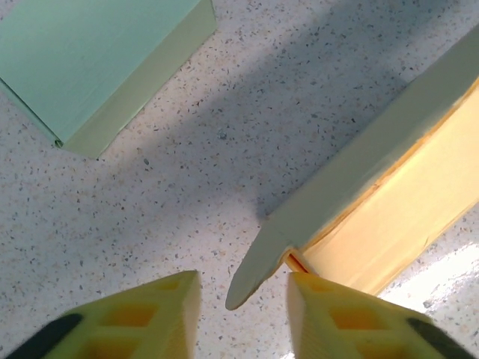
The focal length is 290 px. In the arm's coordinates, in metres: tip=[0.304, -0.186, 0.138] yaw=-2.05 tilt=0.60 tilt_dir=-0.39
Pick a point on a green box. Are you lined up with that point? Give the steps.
Green box: at (84, 63)
Where the gripper would land if lowered straight down: (255, 246)
Offset right in the image ≈ -0.116 m
Offset up in the image ≈ 0.127 m
Image right, in the arm's axes = (cos(yaw), sin(yaw)) = (cos(-2.05), sin(-2.05)) = (-0.461, -0.887)
Image up, in the arm's axes = (-sin(yaw), cos(yaw)) = (0.887, -0.461)
Move = offset right × image right + offset up × image up = -0.116 × (-0.461, -0.887) + 0.127 × (0.887, -0.461) = (0.166, 0.044) m
New position = tip + move = (0.304, -0.186) + (0.166, 0.044) = (0.470, -0.142) m
Length of the move = √(0.166² + 0.044²) = 0.172 m
Lined up (within 0.02 m)? 0.172 ≥ 0.02, so no
